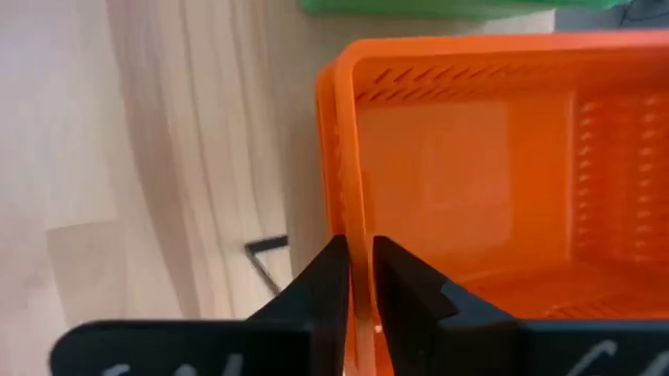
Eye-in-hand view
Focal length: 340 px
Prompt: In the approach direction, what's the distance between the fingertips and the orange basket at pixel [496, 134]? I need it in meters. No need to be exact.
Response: Roughly 0.09 m

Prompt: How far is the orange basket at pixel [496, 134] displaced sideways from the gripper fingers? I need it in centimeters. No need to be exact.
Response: Right by 8 cm

